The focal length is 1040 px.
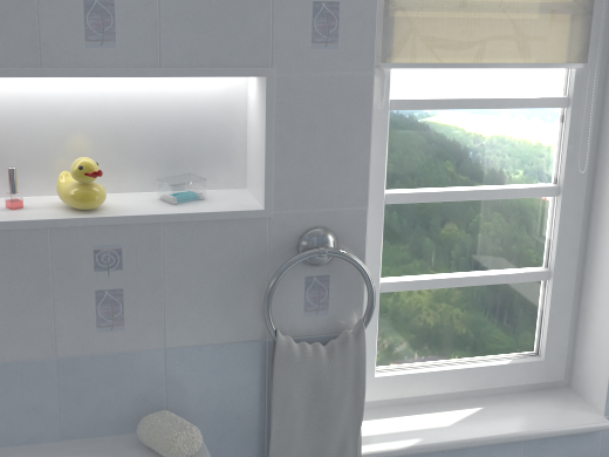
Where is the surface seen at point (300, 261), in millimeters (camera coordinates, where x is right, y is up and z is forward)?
(-9, -81, 2519)

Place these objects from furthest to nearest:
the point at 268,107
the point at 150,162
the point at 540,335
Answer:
the point at 540,335 → the point at 150,162 → the point at 268,107

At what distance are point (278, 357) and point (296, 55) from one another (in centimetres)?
73

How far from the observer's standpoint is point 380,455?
2749 mm

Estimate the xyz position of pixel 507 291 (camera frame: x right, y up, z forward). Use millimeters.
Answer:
(592, -182, 2992)

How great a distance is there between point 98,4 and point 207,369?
91cm

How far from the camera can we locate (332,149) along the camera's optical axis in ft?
8.22

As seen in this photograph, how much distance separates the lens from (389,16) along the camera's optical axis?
263 centimetres

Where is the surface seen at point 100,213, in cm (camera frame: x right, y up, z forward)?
(-47, 3, 243)

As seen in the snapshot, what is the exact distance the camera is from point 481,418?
293 cm

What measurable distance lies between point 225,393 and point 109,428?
11.5 inches

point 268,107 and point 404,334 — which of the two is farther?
point 404,334

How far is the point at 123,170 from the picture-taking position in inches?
102

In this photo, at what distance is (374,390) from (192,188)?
84cm

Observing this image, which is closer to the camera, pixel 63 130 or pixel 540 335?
pixel 63 130

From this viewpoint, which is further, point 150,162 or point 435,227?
point 435,227

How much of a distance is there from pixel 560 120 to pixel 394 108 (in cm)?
50

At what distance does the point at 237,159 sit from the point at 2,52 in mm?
646

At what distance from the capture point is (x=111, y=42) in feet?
7.56

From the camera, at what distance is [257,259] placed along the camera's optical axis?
8.32 feet

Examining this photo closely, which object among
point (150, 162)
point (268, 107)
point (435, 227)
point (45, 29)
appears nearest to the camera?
point (45, 29)

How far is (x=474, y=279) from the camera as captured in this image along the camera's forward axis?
2.94 metres

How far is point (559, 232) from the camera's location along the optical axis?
296 cm
